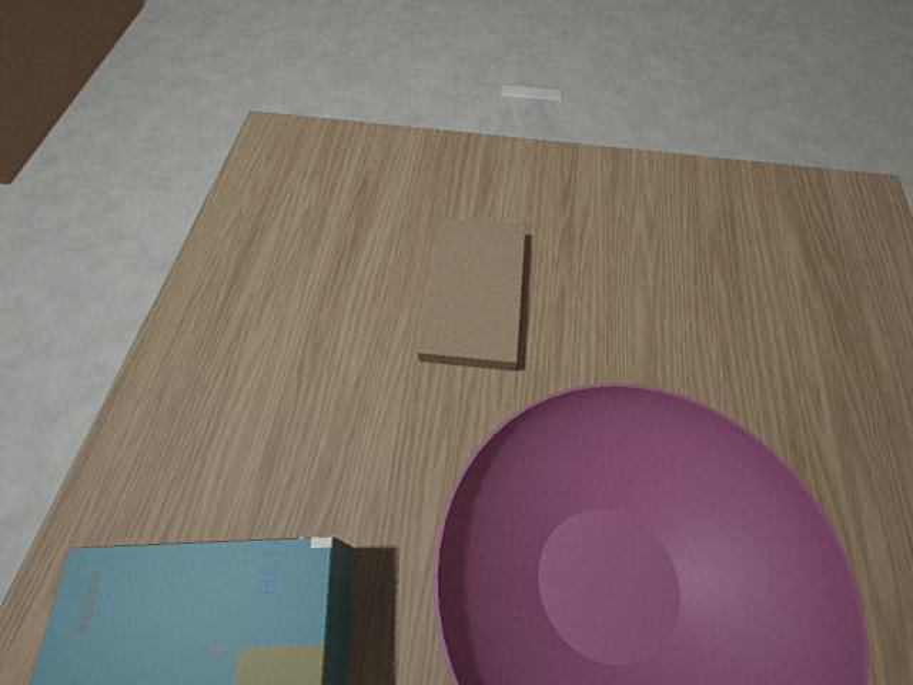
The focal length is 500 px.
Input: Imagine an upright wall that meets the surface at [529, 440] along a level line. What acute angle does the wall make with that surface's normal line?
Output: 53°.
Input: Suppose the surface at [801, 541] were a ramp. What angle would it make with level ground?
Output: 60°.
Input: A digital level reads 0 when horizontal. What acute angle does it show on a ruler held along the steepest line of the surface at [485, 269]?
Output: 0°.
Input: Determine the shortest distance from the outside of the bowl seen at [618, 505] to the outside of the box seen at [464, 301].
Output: 6.3 centimeters.
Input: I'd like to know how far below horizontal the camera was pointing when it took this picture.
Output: 63°.
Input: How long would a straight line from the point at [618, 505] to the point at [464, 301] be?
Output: 17.6 centimeters.
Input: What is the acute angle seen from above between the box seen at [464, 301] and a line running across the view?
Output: 84°.
